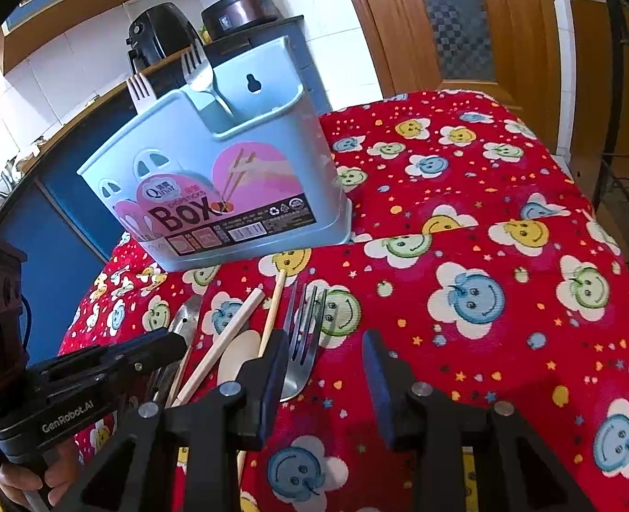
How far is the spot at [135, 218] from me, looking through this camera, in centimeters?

18.8 cm

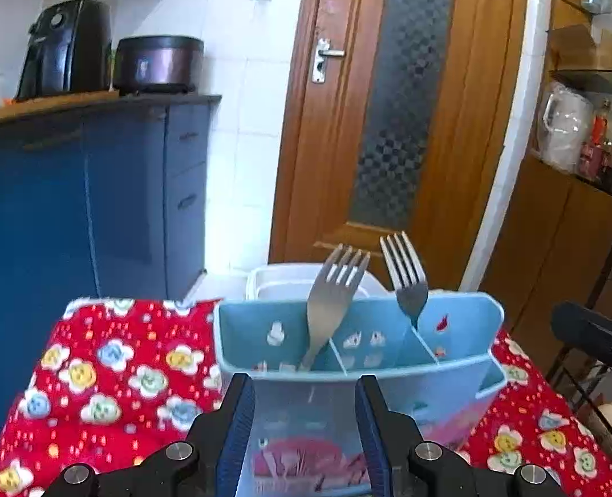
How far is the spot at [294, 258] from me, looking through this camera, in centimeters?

151.6 cm

